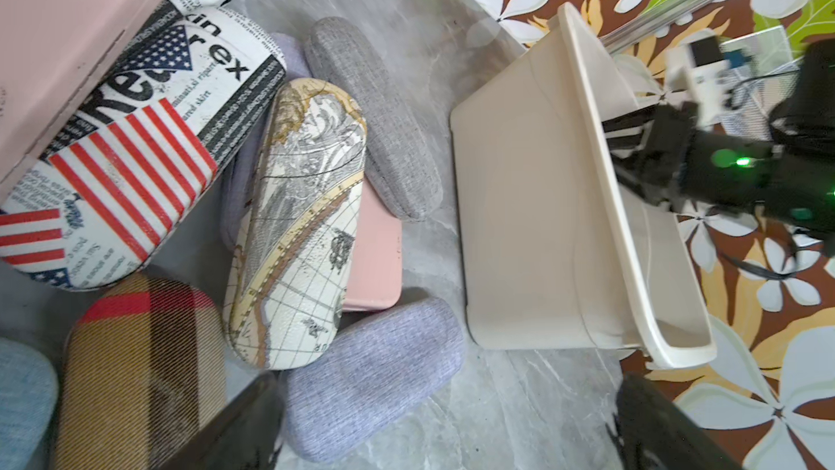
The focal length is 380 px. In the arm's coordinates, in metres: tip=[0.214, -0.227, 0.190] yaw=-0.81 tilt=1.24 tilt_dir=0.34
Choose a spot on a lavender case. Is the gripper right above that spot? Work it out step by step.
Lavender case: pixel (372, 375)
Going straight down, the gripper lands at: (178, 419)
Error right in the picture: about 0.093 m
Error up in the picture: about 0.026 m
Picture right, in the arm's axes = (cos(yaw), sin(yaw)) = (cos(-0.81), sin(-0.81)) = (0.689, -0.724)
Picture up, in the arm's axes = (-sin(yaw), cos(yaw)) = (0.724, 0.689)
Move = error right * picture right + error up * picture up = 0.093 * (0.689, -0.724) + 0.026 * (0.724, 0.689) = (0.083, -0.049) m
Target = tip + move = (0.214, -0.227) + (0.083, -0.049) = (0.297, -0.276) m
Length of the move = sqrt(0.083^2 + (-0.049)^2) = 0.096 m
Lined up (within 0.02 m)? 0.096 >= 0.02, so no
